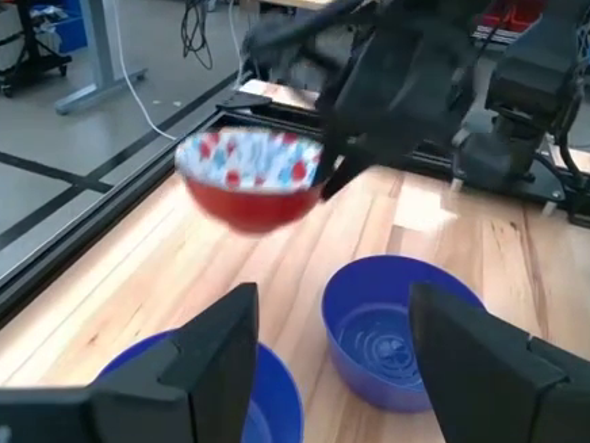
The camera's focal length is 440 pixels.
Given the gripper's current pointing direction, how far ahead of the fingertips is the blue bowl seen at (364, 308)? Roughly 21.6 cm.
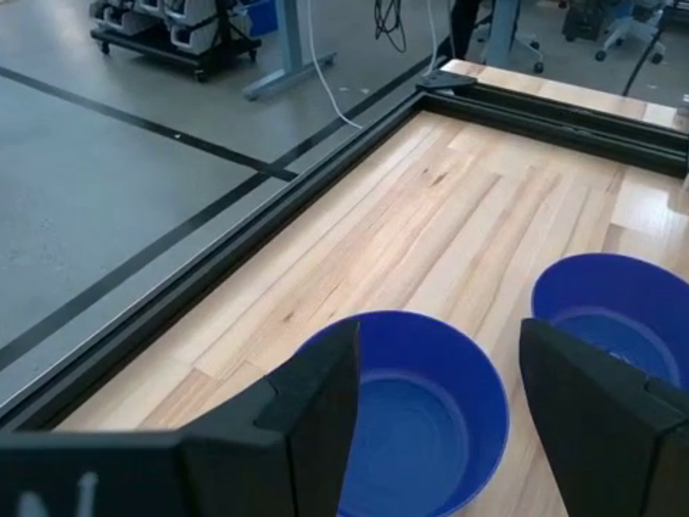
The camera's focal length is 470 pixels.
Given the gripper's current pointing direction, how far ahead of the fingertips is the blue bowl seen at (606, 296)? Roughly 20.9 cm.
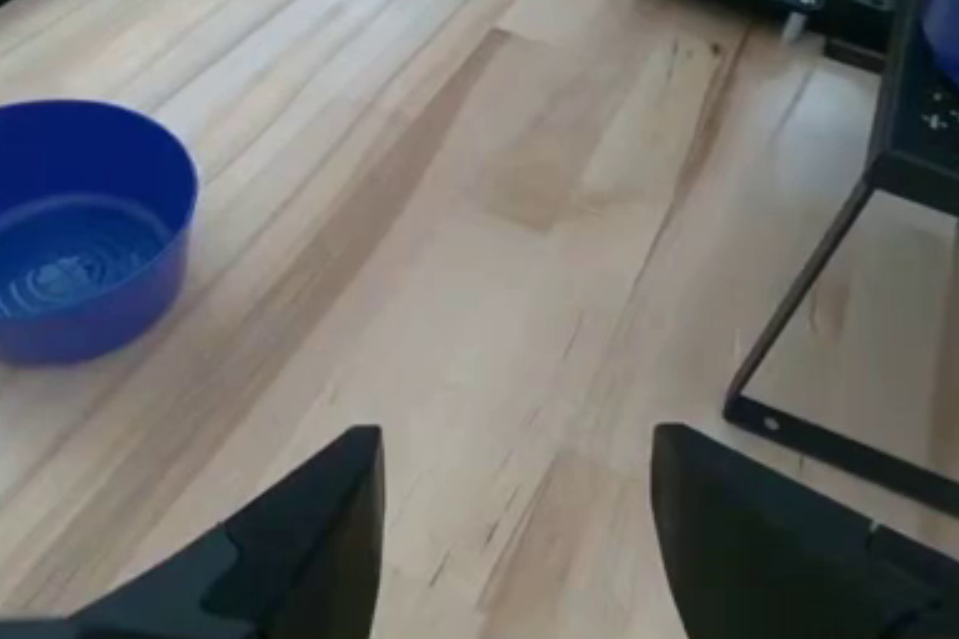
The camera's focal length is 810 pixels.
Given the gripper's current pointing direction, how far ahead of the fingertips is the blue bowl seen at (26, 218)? Roughly 25.1 cm.
